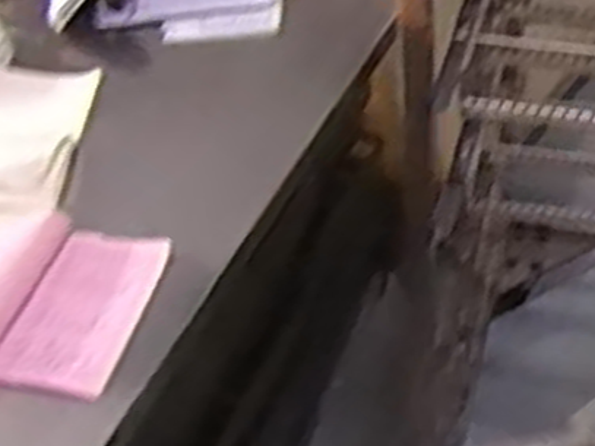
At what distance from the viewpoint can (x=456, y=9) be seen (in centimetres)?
104.7

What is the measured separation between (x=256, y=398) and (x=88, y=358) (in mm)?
614

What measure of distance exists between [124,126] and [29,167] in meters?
0.23

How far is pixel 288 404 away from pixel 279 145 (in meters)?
0.54

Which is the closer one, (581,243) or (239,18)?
(239,18)

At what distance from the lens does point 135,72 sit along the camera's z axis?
127.1 centimetres

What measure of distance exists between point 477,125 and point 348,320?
3.077 ft

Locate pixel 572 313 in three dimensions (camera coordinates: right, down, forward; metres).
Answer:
(0.507, 0.167, 1.988)

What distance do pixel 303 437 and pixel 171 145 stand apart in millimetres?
657

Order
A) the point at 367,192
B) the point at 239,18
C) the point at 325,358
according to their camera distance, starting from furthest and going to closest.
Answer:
the point at 325,358
the point at 367,192
the point at 239,18

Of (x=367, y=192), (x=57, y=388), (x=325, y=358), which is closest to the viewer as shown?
(x=57, y=388)

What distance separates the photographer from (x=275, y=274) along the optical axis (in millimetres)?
1540

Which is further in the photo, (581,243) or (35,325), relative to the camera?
(581,243)

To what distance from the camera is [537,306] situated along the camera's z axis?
2.00 meters

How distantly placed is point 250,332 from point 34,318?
1.784 ft

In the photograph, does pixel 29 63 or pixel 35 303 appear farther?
pixel 29 63

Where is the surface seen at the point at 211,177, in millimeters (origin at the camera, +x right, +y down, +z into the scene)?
(-107, -56, 1366)

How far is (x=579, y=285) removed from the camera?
1969mm

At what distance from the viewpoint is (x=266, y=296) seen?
5.015 feet

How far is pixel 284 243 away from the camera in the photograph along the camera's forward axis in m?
1.53

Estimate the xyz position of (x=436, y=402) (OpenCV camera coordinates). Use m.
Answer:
(0.219, 0.284, 1.712)

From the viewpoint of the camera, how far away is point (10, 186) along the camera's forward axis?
109.7 centimetres

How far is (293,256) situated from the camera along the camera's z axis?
1.58 meters
